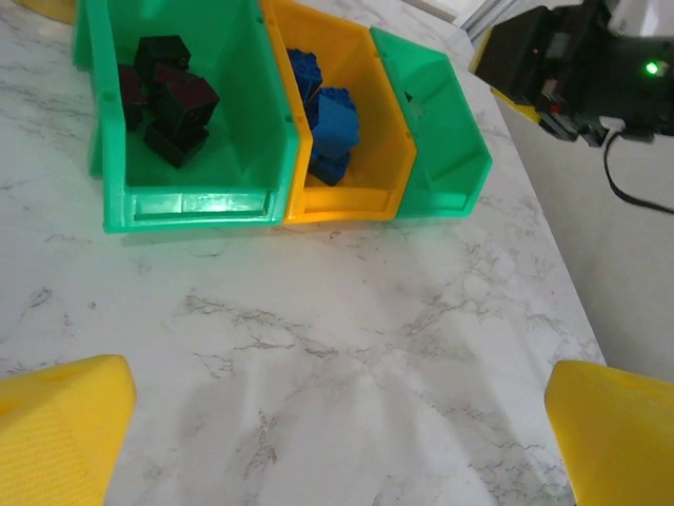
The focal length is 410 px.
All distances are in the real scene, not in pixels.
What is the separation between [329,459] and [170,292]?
162 mm

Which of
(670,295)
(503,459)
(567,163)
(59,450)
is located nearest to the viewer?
(59,450)

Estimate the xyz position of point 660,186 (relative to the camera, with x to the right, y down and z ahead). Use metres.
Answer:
(0.447, -0.089, 0.560)

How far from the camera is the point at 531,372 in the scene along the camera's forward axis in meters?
0.47

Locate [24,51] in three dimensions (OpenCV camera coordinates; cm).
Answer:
(-21.3, -13.7, 28.0)

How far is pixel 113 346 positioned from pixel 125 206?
0.276 ft

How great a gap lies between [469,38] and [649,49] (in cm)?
59.2

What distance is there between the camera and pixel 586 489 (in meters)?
0.09

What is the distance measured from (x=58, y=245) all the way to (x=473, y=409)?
0.37 meters

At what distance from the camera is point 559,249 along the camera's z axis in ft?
2.18

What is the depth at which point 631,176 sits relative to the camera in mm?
587

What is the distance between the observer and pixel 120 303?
25.6 centimetres

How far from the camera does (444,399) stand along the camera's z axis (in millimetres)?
378

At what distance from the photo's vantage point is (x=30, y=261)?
0.24m

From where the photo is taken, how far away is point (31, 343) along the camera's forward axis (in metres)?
0.22

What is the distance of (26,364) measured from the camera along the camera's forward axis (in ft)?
0.72

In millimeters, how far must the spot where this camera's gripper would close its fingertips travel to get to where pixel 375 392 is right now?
259

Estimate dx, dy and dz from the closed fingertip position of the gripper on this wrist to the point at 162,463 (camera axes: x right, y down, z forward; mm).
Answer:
(-101, 93, 141)

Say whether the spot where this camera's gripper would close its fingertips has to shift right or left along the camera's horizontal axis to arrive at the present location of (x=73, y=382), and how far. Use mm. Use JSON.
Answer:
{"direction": "left", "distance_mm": 49}

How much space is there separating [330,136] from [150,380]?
218 millimetres

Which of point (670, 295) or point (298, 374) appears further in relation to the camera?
point (670, 295)

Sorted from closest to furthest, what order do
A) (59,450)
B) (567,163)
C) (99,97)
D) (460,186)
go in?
(59,450), (99,97), (460,186), (567,163)

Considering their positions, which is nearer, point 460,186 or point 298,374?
point 298,374

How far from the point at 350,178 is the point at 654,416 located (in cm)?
35.6

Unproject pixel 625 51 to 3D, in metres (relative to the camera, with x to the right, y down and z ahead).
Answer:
(0.179, -0.124, 0.252)

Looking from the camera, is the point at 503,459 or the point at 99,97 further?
the point at 503,459

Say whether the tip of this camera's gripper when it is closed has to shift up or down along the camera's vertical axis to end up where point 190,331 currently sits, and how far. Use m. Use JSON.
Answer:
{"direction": "down", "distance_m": 0.024}
